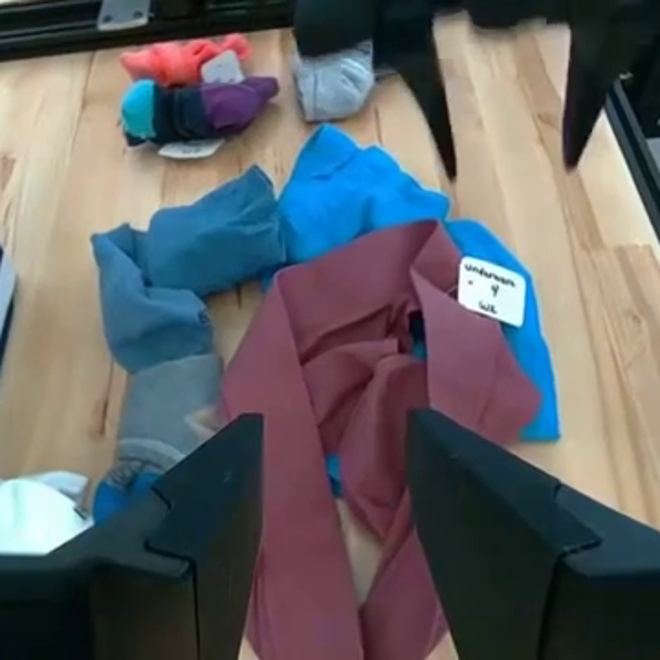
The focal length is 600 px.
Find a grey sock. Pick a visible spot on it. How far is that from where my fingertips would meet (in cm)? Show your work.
Where the fingertips would meet: pixel (342, 439), depth ≈ 11.0 cm
Grey sock: pixel (332, 83), depth ≈ 50.0 cm
Forward = object depth - fingertip depth = 50.0 - 11.0 = 39.0 cm
Right of the fingertips ≈ 2.8 cm
Down from the fingertips ≈ -23.2 cm
Total distance = √(forward² + right² + down²) = √(39.0² + 2.8² + (-23.2)²) = 45.5 cm
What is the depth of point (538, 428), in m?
0.347
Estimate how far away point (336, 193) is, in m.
0.424
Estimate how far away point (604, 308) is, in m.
0.388
